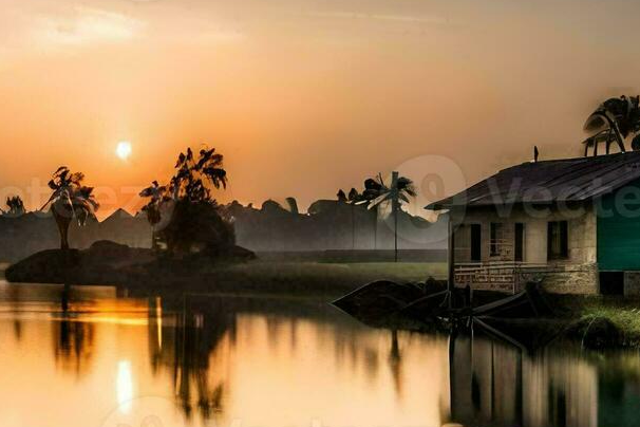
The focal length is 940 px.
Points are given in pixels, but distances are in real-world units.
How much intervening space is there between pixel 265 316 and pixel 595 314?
22906 millimetres

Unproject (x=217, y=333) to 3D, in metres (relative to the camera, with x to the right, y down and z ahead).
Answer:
(-5.16, 5.99, 46.29)

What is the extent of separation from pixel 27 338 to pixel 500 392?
24.9 meters

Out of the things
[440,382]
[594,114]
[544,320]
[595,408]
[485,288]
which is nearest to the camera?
[595,408]

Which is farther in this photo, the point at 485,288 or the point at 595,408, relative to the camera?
the point at 485,288

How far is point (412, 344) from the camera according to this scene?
1614 inches

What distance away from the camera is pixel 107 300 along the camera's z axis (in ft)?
251

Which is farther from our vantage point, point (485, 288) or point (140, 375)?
point (485, 288)

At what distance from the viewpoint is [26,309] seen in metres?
64.9

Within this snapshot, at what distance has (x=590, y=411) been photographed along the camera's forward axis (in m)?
23.3

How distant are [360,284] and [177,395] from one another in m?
50.9

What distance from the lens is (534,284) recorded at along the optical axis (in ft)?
145

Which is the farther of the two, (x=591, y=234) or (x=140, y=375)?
(x=591, y=234)

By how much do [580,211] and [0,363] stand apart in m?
25.2

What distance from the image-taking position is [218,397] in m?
26.3

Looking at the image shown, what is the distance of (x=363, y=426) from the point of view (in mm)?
22261

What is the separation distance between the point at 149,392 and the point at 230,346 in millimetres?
13169

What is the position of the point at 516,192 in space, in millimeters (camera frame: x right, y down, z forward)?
(9458, -955, 47205)

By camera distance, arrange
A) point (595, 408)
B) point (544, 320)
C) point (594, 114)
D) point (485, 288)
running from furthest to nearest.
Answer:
point (594, 114) → point (485, 288) → point (544, 320) → point (595, 408)

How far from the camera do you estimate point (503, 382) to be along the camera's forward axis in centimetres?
2888

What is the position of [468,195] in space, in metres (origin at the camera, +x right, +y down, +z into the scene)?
(7.62, -0.92, 50.36)

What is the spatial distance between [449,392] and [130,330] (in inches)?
978

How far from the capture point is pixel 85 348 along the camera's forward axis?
39.5m
